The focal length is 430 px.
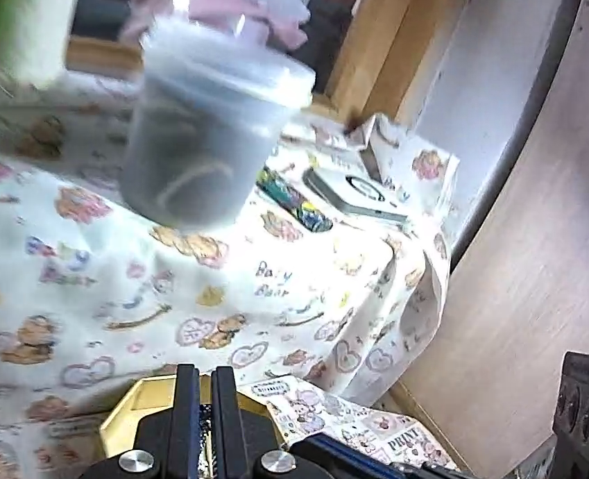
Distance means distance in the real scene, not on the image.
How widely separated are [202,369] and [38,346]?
5.20 inches

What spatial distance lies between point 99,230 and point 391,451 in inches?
13.19

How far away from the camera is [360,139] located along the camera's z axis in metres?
0.445

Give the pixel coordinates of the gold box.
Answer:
(142, 405)

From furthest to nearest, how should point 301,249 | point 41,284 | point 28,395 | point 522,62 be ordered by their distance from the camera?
1. point 522,62
2. point 301,249
3. point 28,395
4. point 41,284

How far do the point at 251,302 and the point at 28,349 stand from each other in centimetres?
13.9

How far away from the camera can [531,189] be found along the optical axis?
0.369m

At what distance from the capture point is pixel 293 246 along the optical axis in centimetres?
27.5

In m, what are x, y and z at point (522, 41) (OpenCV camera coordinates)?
(0.249, -0.202, 0.365)

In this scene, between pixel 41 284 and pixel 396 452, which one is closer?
pixel 41 284

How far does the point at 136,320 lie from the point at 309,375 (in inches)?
9.35

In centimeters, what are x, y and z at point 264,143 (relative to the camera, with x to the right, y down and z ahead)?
(-1.5, -5.2, 22.8)

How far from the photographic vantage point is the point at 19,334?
0.578ft

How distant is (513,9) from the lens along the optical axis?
367mm

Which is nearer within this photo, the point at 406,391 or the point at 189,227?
the point at 189,227

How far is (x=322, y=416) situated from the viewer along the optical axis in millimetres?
359

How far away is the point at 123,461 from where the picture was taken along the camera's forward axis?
70 millimetres

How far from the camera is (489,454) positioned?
38.1 cm
